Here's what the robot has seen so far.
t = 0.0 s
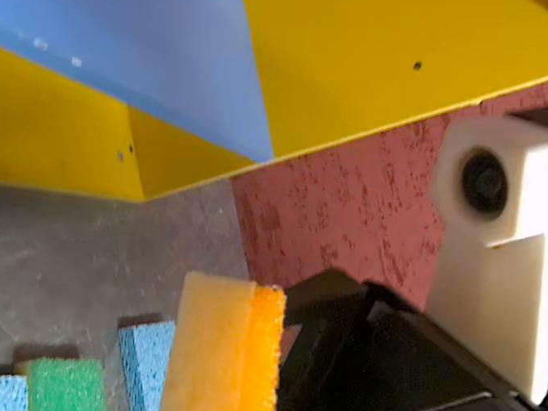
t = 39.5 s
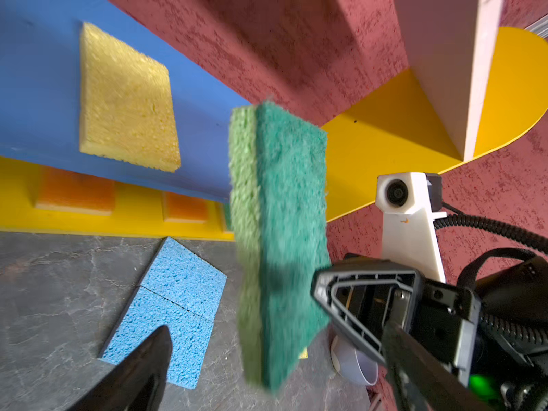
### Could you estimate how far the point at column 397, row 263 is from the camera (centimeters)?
~16.9 centimeters.

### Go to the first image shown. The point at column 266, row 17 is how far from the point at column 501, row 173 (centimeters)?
~36.0 centimeters.

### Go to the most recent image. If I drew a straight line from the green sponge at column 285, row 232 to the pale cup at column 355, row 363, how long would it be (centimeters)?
~54.8 centimeters.

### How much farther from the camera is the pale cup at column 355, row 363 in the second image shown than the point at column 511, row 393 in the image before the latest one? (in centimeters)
33.0 centimeters.

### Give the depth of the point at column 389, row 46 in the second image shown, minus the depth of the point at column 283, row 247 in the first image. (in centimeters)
-31.0 centimeters.

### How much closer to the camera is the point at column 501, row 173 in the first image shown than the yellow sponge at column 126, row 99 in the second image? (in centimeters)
3.6 centimeters.

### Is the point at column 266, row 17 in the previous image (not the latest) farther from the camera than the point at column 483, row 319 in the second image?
Yes.

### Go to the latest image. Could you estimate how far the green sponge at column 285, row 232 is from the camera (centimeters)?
~10.5 centimeters.

